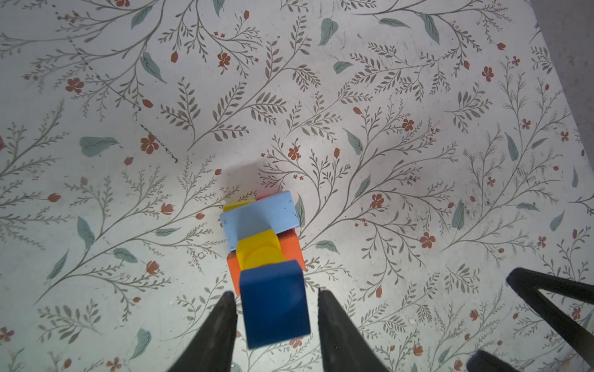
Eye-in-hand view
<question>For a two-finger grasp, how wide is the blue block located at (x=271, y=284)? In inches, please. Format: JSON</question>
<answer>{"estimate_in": 1.1}</answer>
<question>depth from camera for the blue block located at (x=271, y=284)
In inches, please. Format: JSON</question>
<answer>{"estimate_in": 3.7}</answer>
